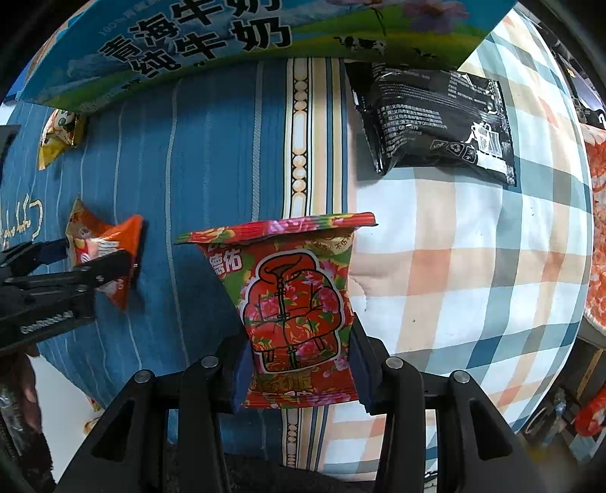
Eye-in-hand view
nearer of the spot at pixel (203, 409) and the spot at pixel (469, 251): the spot at pixel (203, 409)
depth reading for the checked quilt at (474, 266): 11.4 cm
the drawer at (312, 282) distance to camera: not in view
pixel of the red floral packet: (299, 296)
